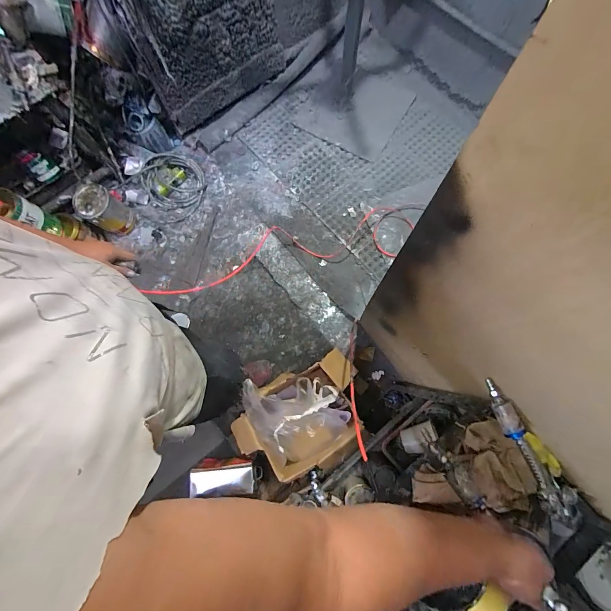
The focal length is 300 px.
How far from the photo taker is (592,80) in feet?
0.66

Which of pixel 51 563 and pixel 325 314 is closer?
pixel 51 563

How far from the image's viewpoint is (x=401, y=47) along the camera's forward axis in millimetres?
1762

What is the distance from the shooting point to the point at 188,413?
0.59 m

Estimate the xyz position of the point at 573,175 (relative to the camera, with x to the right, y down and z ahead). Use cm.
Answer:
(22.5, -10.9, 25.4)

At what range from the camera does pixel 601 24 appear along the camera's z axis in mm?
179

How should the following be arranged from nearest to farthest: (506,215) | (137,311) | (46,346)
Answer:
(46,346), (506,215), (137,311)

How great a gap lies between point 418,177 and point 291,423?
4.552 feet

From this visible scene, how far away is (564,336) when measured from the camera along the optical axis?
0.38m

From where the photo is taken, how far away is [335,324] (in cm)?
143.3

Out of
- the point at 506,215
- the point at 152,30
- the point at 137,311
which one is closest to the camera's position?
the point at 506,215

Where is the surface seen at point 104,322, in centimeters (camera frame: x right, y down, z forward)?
(-20.4, 1.7, 30.7)

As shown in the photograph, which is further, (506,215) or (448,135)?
(448,135)

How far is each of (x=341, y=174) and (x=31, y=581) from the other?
1.75 m

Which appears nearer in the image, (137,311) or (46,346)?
(46,346)

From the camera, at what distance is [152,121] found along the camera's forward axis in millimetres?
1518

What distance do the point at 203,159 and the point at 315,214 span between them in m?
0.72

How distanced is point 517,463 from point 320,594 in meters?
0.51

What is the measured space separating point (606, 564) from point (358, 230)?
1331 millimetres

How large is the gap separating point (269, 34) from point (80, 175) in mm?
1176

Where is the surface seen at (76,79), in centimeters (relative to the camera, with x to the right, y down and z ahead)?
(-101.5, -100.2, 133.9)

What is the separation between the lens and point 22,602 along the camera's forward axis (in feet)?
0.41

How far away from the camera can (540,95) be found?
0.747ft
